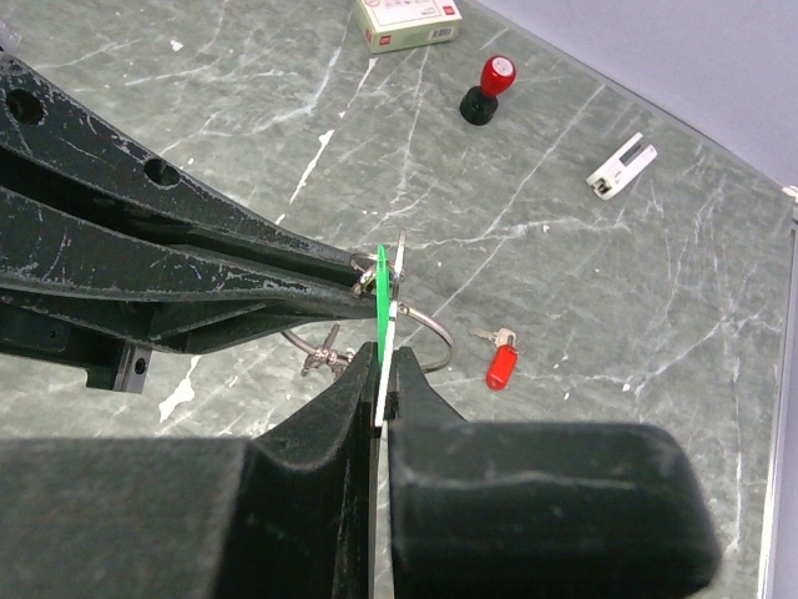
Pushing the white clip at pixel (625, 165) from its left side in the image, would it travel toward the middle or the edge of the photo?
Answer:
The edge.
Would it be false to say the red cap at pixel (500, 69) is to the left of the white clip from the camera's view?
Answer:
No.
